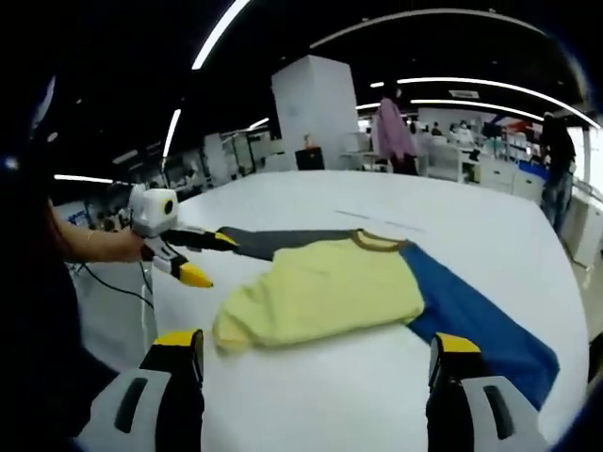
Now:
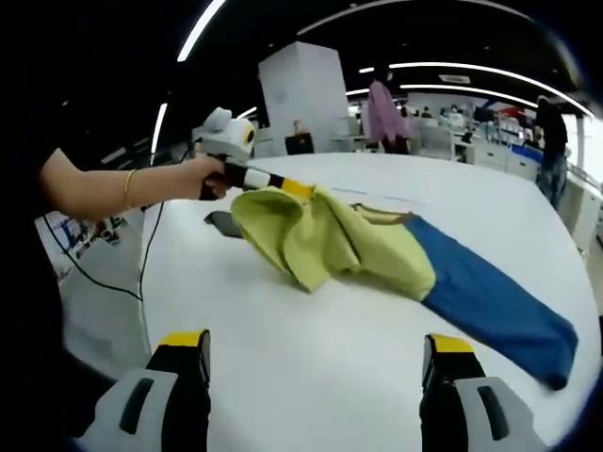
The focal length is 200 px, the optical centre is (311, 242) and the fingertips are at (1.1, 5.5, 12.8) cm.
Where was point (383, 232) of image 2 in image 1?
[379, 259]
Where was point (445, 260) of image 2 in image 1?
[434, 288]
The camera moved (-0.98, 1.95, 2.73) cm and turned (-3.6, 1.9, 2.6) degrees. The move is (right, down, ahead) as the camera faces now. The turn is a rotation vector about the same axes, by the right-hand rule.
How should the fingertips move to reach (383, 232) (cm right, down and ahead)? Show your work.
Same point in image 1: (379, 259)
Lens distortion: too large to triangulate
Depth by eye ≈ 31.8 cm
Right of the camera ≈ 12.0 cm
Down from the camera ≈ -1.8 cm
Offset = (right, down, depth) - fingertips = (12.0, -1.8, 31.8) - (1.1, 5.5, 12.8) = (10.9, -7.3, 19.0) cm
Between the fingers? no
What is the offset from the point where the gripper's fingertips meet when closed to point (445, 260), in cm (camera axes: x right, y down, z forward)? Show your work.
Same point in image 1: (434, 288)
Lens distortion: too large to triangulate
Depth by eye ≈ 23.5 cm
Right of the camera ≈ 18.6 cm
Down from the camera ≈ 2.5 cm
Offset = (right, down, depth) - fingertips = (18.6, 2.5, 23.5) - (1.1, 5.5, 12.8) = (17.5, -3.0, 10.7) cm
Between the fingers? no
